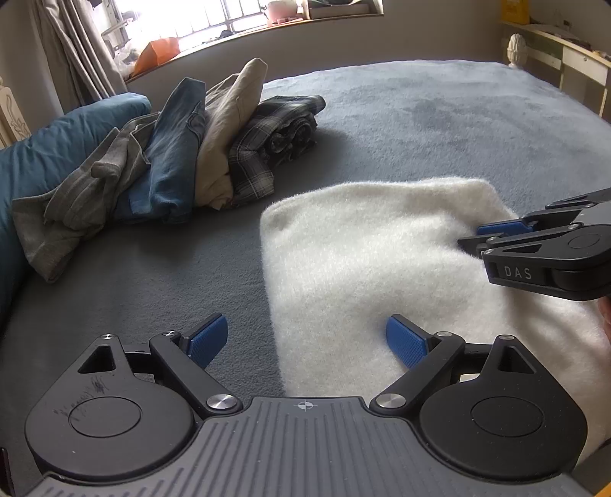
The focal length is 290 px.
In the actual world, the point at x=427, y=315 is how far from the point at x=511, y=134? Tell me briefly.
A string stretched from the point at x=427, y=315 to the point at x=511, y=134 would measure 40.7 cm.
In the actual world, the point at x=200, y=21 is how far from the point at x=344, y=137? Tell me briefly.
A string stretched from the point at x=200, y=21 to the point at x=344, y=137 would measure 198.2 cm.
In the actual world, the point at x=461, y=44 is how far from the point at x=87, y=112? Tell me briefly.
A string stretched from the point at x=461, y=44 to the point at x=87, y=112 would measure 171.9 cm.
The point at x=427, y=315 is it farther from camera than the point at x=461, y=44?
no
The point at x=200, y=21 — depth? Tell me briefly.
The distance from the camera to the point at x=200, y=21 is 144.8 cm.
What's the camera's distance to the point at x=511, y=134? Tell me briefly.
From the viewpoint of this photo, the point at x=511, y=134 is 35.3 cm away.
